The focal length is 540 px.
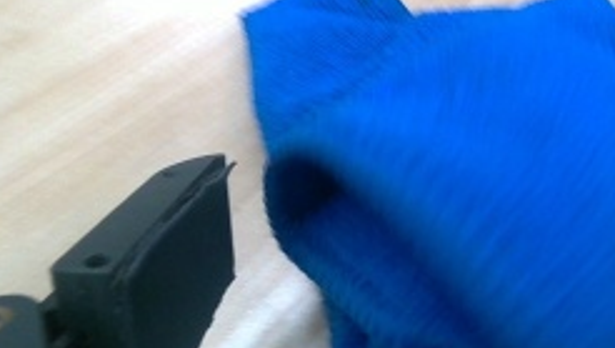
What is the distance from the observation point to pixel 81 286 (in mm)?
67

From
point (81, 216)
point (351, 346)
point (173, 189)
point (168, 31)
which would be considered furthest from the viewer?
point (168, 31)

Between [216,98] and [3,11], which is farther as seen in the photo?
[3,11]

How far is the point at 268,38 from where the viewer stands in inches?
6.71

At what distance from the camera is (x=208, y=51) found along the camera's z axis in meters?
0.188

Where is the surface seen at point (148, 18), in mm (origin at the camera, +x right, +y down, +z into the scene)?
(-55, -55, 198)

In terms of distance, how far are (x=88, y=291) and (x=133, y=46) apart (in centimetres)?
14.1

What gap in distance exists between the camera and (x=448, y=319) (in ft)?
0.297

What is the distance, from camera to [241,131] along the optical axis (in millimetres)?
170

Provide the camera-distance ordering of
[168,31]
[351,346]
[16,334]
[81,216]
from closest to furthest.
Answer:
[16,334]
[351,346]
[81,216]
[168,31]

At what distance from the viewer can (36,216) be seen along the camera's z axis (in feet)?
0.524

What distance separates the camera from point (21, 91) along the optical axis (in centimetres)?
18.3

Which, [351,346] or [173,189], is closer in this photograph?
[173,189]

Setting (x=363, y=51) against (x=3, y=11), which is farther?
(x=3, y=11)

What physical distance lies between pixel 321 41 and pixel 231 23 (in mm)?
43

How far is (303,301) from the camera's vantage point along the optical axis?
0.463 ft

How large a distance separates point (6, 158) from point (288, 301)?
94 mm

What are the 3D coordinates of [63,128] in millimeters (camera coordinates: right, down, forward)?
(-72, -14, 175)

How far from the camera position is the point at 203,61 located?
18.6 centimetres

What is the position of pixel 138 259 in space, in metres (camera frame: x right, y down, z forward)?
(-0.020, 0.010, 0.070)

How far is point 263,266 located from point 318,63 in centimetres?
6.1

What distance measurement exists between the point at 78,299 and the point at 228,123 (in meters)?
0.109

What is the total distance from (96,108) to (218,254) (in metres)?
0.103
